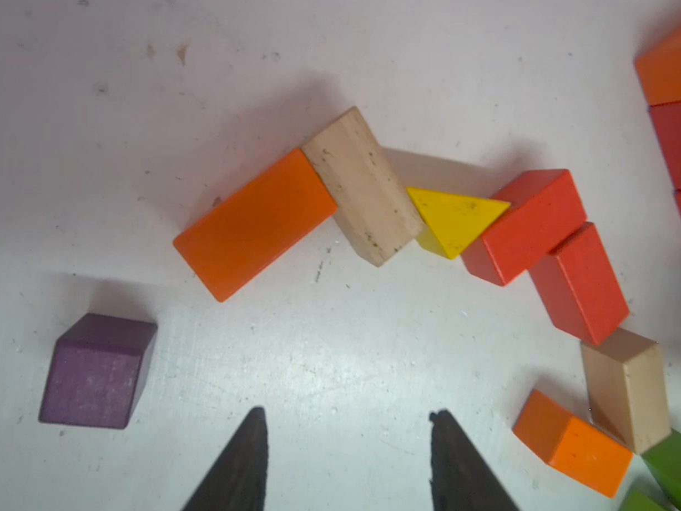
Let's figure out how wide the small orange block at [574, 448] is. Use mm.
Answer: 29 mm
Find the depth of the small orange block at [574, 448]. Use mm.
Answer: 206 mm
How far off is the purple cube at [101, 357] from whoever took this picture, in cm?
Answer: 13.5 cm
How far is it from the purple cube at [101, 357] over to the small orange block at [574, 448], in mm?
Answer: 238 mm
